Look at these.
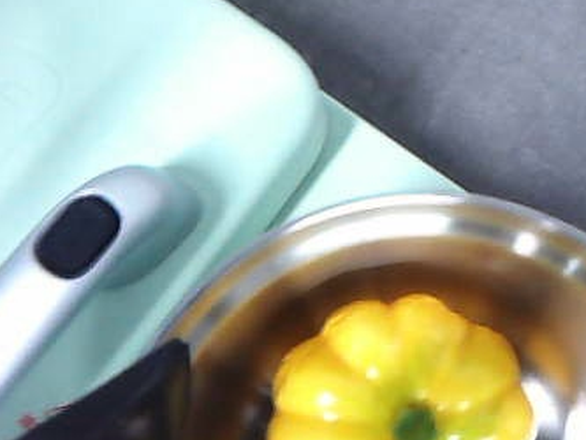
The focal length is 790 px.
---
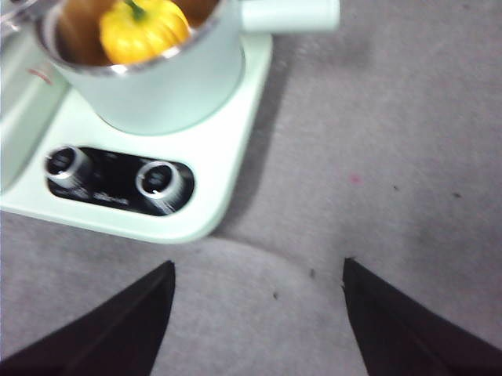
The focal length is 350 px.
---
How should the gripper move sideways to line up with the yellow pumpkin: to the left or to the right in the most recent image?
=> left
